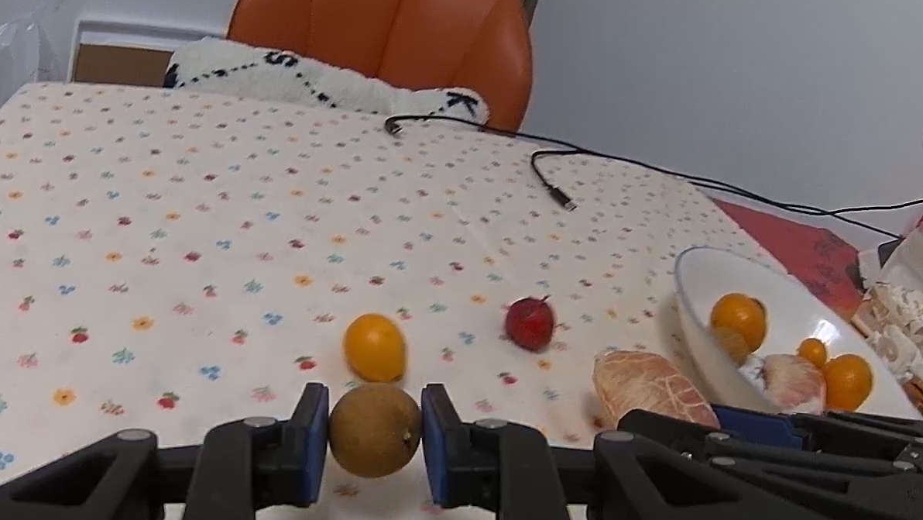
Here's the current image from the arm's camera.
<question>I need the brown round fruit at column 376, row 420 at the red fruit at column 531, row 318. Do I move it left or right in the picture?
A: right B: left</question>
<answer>A</answer>
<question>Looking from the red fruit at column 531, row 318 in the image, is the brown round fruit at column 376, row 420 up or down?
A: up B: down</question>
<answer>B</answer>
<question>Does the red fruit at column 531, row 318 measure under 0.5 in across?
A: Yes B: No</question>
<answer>B</answer>
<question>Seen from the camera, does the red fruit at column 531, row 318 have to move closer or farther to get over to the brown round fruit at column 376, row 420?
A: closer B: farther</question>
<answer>A</answer>
